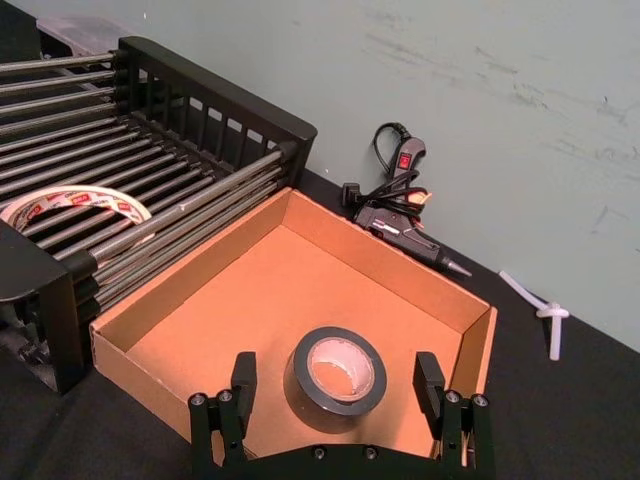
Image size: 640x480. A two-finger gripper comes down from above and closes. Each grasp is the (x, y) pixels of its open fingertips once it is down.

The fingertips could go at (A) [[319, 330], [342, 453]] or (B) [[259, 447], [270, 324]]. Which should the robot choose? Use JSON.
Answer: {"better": "A", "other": "slips"}

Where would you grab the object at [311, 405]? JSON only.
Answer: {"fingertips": [[277, 349], [384, 423]]}

